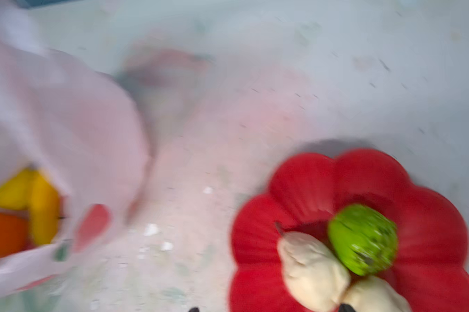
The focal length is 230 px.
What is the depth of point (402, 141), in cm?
31.7
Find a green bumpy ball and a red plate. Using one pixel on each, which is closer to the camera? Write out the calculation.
Green bumpy ball: at (362, 238), depth ≈ 22.9 cm
Red plate: at (433, 226), depth ≈ 25.3 cm
Depths: 22.9 < 25.3
Closer: green bumpy ball
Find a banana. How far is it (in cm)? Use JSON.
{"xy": [43, 211], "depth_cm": 36.8}
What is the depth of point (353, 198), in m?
0.302
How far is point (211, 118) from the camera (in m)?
0.376
